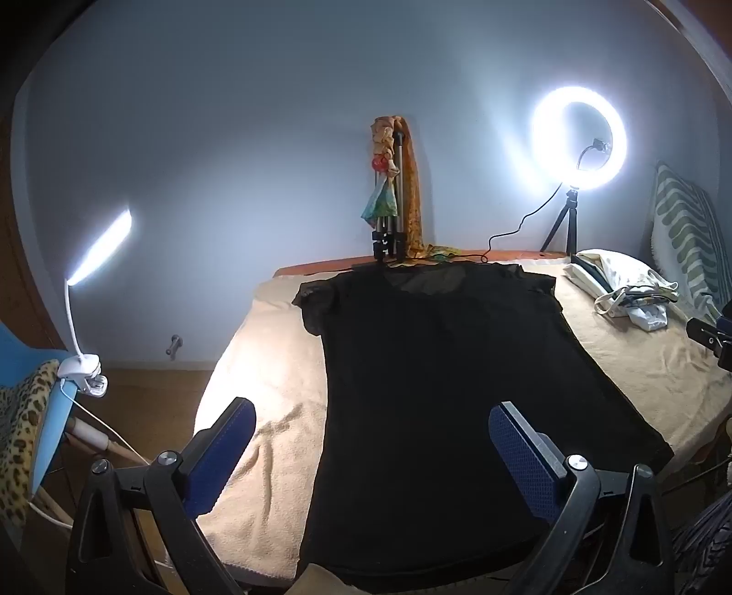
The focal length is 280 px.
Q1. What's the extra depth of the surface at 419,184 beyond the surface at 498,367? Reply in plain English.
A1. 10.2 inches more distance.

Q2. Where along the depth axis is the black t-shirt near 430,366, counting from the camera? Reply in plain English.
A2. The camera is 13.9 inches from the black t-shirt near 430,366.

